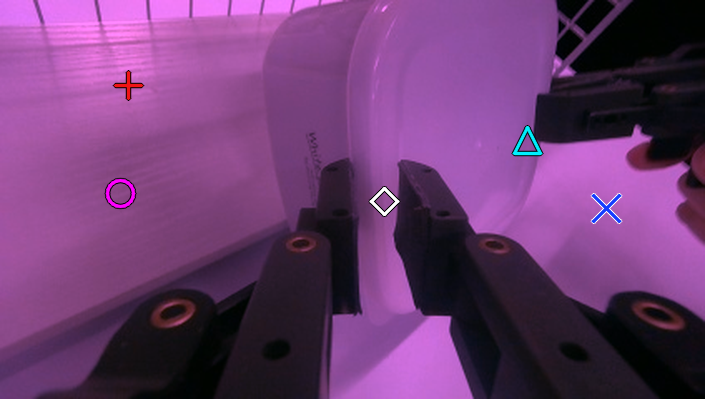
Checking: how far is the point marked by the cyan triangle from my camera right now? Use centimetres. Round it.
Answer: Approx. 18 centimeters
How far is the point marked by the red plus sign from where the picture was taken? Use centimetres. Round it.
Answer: Approx. 18 centimeters
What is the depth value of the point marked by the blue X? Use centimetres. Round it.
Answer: Approx. 31 centimeters
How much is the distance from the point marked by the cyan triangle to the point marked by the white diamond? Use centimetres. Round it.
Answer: Approx. 11 centimeters
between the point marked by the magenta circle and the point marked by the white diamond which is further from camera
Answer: The point marked by the magenta circle
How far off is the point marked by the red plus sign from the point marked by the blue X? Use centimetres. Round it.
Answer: Approx. 36 centimeters
